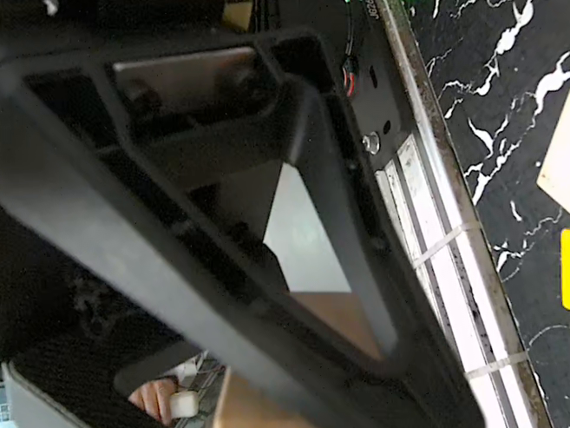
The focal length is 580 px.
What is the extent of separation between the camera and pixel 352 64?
392 millimetres

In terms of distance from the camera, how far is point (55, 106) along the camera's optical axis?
9.6cm

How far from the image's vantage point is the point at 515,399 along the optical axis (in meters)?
0.283

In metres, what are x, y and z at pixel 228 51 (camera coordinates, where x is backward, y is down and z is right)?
(-0.113, -0.030, -0.011)

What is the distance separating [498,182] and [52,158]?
0.235 meters

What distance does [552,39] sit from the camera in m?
0.235

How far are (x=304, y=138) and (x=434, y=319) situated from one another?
43 millimetres

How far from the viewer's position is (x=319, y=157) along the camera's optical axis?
11.5 centimetres

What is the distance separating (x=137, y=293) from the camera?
91 millimetres

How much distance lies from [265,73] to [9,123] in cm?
4.8

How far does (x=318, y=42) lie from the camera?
12.6 cm

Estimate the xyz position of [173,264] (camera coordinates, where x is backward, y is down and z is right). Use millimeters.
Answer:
(-86, 6, -16)

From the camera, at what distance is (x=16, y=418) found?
0.431 feet

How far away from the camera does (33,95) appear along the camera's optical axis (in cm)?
9.2

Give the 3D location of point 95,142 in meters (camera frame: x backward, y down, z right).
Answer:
(-0.097, -0.011, -0.031)
